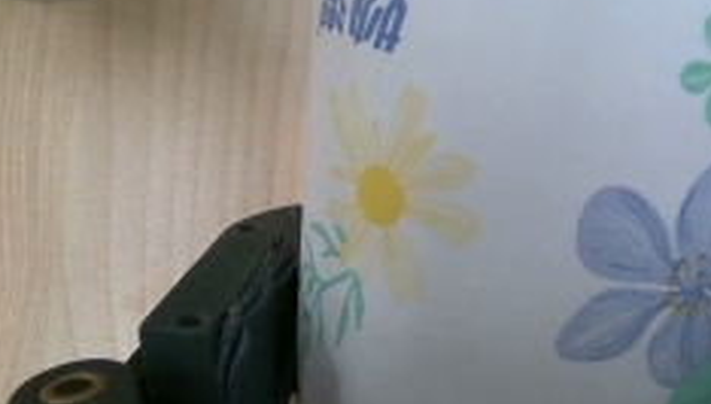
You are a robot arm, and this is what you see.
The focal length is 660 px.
Operator: What's the distance from my viewpoint to the white paper cup near (536, 183)? Reply in plain English.
Robot: Somewhere near 5.8 centimetres.
Operator: Looking at this photo, what's the depth of the surface at (41, 59)? Reply in plain English.
Robot: Around 19.6 centimetres.
